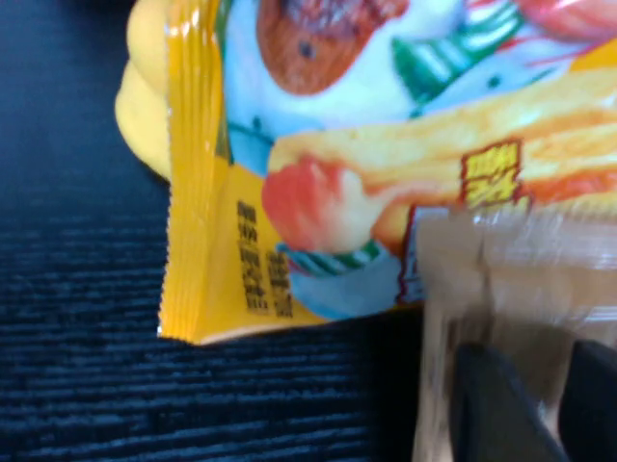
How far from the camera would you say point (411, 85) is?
Approximately 0.108 m.
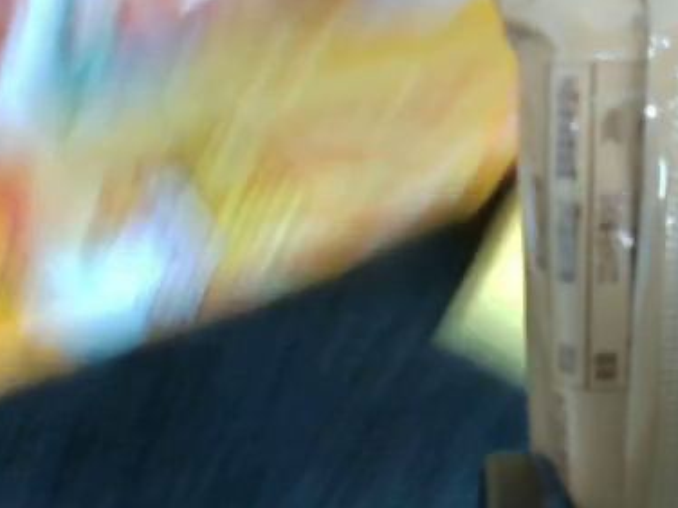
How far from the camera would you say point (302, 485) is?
Approximately 0.292 m.
